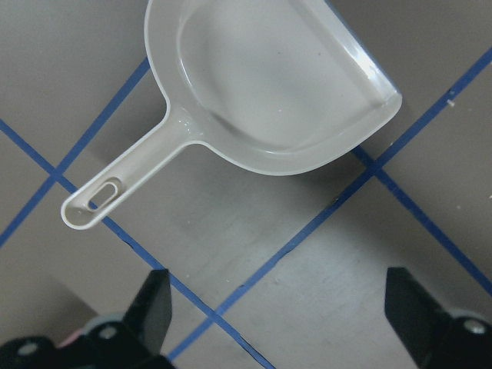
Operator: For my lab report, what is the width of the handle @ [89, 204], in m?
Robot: 0.029
